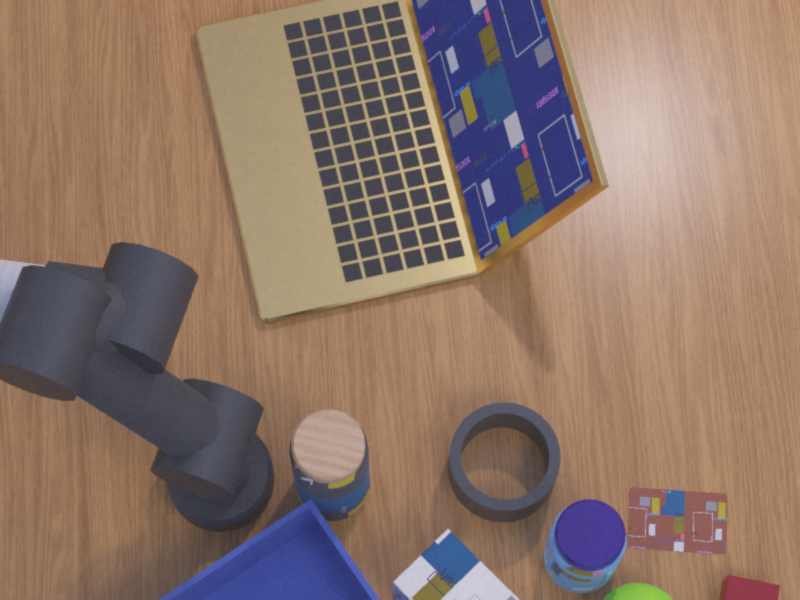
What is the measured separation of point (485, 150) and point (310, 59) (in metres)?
0.201

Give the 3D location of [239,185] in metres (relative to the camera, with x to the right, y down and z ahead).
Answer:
(-0.147, -0.105, 1.818)

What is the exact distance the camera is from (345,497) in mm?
1650

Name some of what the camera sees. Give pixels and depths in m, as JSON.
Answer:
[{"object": "card", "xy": [677, 520], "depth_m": 1.731}]

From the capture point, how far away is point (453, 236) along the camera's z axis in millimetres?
1801

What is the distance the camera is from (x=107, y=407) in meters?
1.489

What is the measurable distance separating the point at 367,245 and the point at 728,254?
33.0 centimetres

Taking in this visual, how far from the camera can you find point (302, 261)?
1.794m

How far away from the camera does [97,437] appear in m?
1.754

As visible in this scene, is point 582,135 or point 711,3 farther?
point 711,3

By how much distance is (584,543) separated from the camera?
5.311 ft

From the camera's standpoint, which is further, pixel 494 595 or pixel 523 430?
pixel 523 430

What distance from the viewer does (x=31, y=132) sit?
1.847 metres

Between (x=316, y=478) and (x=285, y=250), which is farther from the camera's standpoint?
(x=285, y=250)

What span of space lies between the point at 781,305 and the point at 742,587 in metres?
0.270

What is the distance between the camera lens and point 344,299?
70.19 inches

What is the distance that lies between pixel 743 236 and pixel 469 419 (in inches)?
12.57

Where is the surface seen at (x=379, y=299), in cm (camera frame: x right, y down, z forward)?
(-1.9, 0.0, 179.6)
